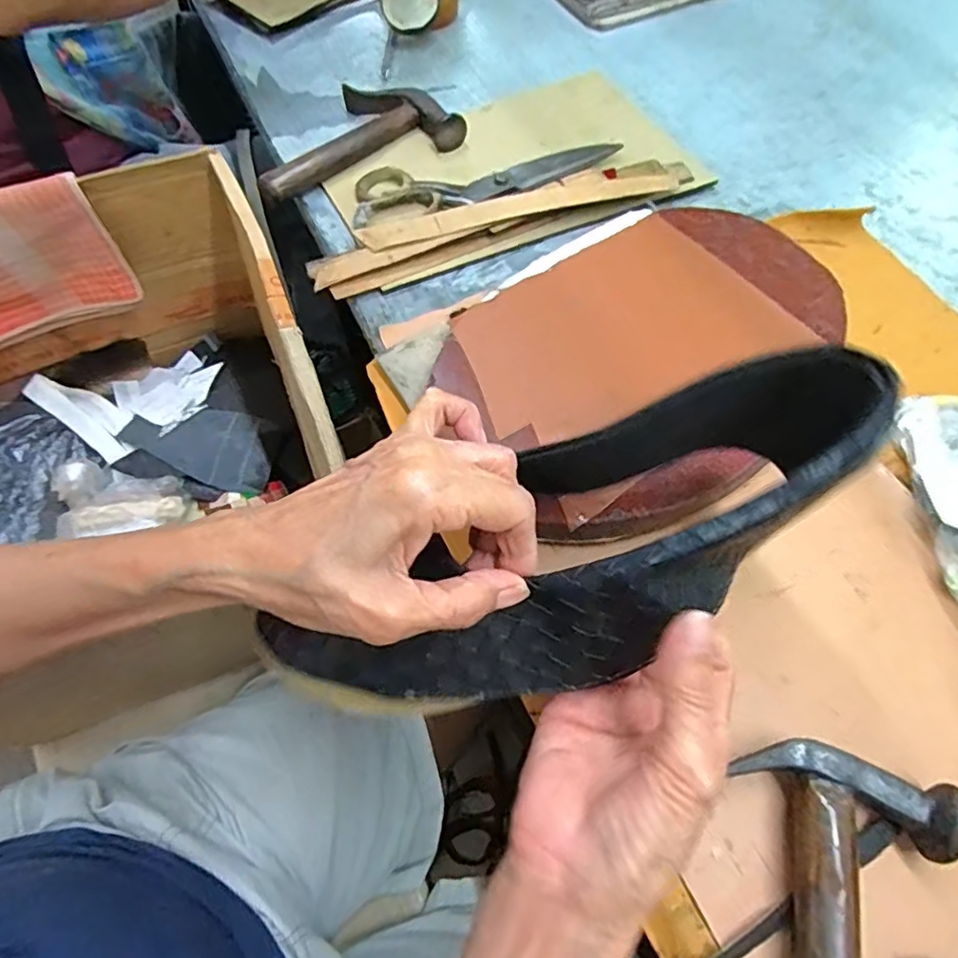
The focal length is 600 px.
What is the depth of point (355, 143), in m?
0.509
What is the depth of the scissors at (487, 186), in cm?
49.2
